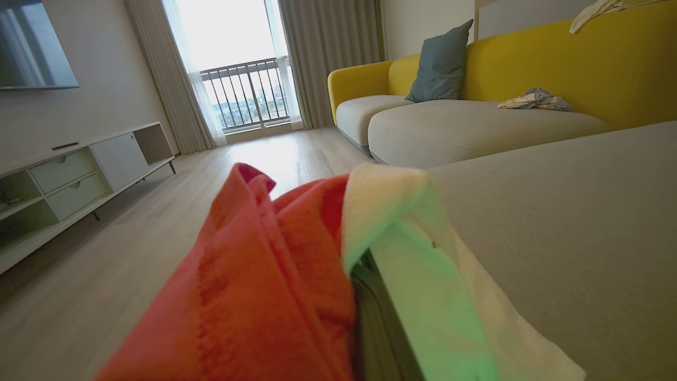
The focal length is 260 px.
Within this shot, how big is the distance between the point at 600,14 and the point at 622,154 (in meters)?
0.725

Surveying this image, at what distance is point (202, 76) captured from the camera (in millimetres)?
3173

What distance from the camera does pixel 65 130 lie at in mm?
1680

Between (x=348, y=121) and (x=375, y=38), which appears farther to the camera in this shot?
(x=375, y=38)

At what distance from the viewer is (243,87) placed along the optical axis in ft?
10.815

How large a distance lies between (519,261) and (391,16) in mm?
3319

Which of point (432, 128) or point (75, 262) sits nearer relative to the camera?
point (432, 128)

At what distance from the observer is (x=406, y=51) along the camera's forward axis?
108.04 inches

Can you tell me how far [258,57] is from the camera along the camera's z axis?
3.211 m

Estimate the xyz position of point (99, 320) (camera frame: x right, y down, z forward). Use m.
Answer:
(-0.805, 0.441, 0.847)

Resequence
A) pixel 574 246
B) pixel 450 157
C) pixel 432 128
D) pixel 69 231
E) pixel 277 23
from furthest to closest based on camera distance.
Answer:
pixel 277 23, pixel 69 231, pixel 432 128, pixel 450 157, pixel 574 246

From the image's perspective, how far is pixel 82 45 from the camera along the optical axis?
1.936 metres

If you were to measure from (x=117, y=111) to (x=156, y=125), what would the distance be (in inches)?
16.39

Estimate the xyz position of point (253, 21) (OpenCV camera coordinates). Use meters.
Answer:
(-1.006, -1.979, 3.062)

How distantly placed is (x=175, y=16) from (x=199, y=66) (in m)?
0.543

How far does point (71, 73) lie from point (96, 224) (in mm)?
1056

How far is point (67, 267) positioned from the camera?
3.936 feet

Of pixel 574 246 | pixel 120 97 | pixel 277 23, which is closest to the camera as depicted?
pixel 574 246

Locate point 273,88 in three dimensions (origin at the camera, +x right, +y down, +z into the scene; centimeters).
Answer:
(-83.7, -130.4, 337.2)

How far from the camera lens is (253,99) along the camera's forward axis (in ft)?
11.101

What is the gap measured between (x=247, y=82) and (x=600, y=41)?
10.824 feet

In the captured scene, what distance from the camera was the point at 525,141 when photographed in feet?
2.431
